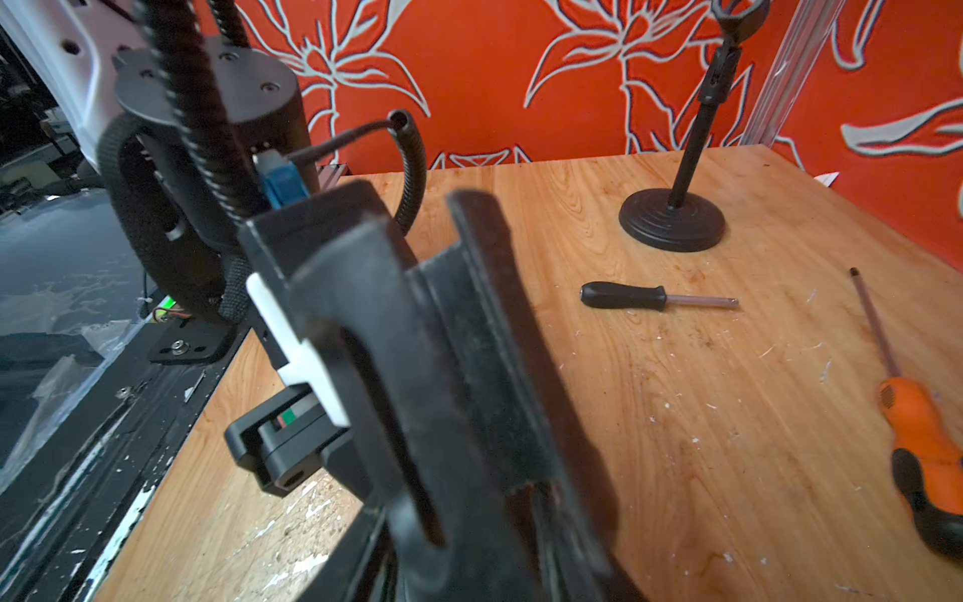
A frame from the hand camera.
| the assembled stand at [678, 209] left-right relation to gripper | right |
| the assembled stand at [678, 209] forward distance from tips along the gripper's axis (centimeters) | 34.6 |
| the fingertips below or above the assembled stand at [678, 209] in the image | below |
